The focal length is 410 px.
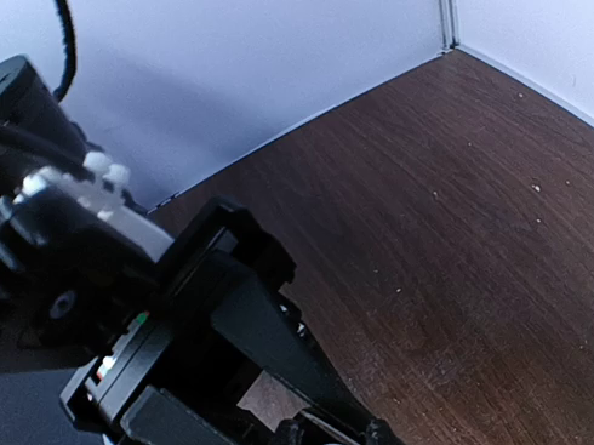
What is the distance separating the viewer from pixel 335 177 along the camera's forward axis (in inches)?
23.64

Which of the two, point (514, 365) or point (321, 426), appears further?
point (514, 365)

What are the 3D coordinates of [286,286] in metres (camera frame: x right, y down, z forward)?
(-0.013, 0.080, 0.507)

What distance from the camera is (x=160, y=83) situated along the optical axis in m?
0.607

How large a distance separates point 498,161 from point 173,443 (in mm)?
549

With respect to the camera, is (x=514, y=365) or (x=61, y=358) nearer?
(x=61, y=358)

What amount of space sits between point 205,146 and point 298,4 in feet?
0.964

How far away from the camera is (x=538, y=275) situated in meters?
0.410

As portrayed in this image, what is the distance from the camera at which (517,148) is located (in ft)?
1.745

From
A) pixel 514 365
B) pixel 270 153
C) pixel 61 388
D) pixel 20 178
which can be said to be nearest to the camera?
pixel 20 178

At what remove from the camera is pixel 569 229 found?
0.430 metres

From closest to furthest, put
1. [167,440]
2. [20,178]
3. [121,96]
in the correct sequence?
[20,178] → [167,440] → [121,96]

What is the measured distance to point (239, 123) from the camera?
71.3 cm

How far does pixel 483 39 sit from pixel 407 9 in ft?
0.523

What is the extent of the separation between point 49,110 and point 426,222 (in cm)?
45.1

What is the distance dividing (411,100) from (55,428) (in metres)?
0.761

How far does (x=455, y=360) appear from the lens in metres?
0.386

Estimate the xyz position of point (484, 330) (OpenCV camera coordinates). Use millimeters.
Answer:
(197, 115, 395)

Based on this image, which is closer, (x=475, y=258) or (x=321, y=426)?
(x=321, y=426)

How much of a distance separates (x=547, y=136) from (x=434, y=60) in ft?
0.959

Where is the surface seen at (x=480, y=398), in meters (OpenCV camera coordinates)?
(0.179, 0.175, 0.354)

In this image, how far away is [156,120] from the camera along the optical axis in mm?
644

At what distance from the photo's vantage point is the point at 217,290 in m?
0.125
